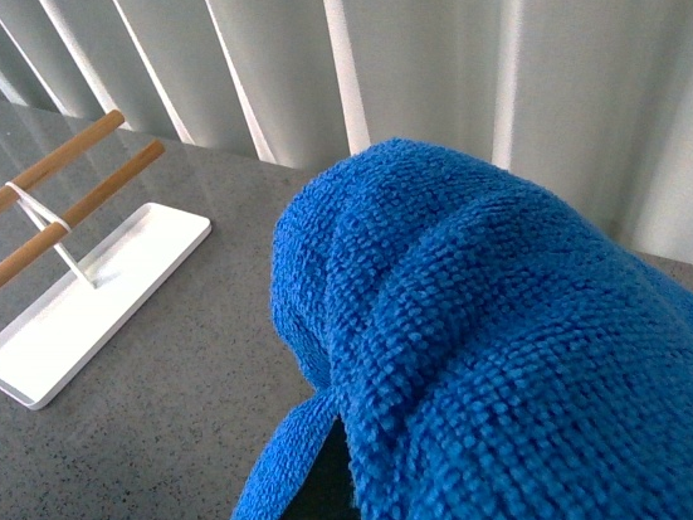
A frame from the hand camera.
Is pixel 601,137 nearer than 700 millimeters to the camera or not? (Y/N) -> Y.
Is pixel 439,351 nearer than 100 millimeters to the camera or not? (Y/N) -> Y.
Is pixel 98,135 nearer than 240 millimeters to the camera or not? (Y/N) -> N.
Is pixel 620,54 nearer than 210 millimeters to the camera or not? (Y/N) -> N.
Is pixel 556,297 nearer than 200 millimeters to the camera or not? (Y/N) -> Y.
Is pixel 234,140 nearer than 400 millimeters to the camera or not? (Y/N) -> N.
